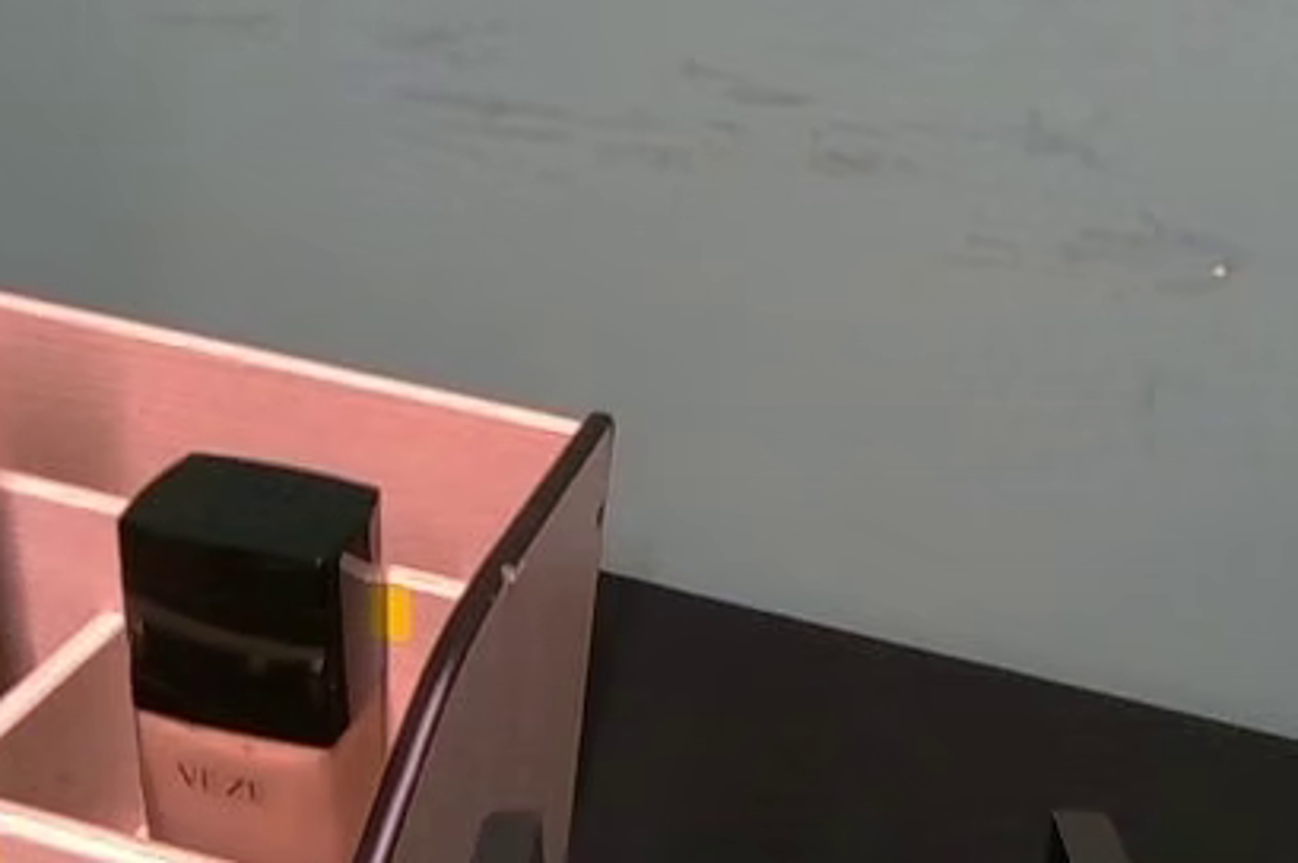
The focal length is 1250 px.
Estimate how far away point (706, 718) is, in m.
0.40
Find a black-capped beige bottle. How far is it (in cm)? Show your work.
Position in the image: (255, 617)
Endpoints: (133, 674), (383, 664)
Span in pixels = √((383 - 133)² + (674 - 664)²) = 250 px
Physical span ≈ 4.2 cm
Depth = focal length × physical span / span in pixels = 1250 × 4.2 / 250 = 21.0 cm
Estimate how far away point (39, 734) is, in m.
0.23
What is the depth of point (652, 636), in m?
0.43
